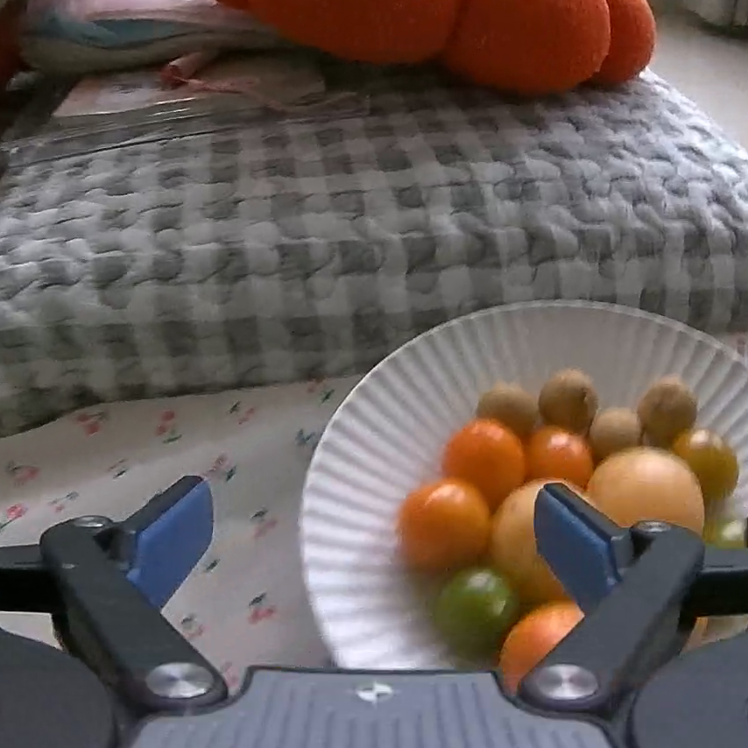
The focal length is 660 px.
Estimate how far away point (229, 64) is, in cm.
44.4
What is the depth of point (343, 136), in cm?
37.2
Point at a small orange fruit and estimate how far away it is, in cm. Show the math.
Pixel: (444, 518)
Edge pixels: (398, 532), (489, 517)
Size in the image = sqrt((489 - 398)^2 + (532 - 517)^2) = 92 px
Physical size ≈ 3.2 cm
Depth = focal length * physical size / size in the image = 660 * 3.2 / 92 = 23.0 cm
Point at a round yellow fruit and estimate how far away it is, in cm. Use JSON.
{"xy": [634, 486], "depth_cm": 21.4}
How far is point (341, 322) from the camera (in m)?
0.31
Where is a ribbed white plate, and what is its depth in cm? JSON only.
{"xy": [381, 447], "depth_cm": 25.5}
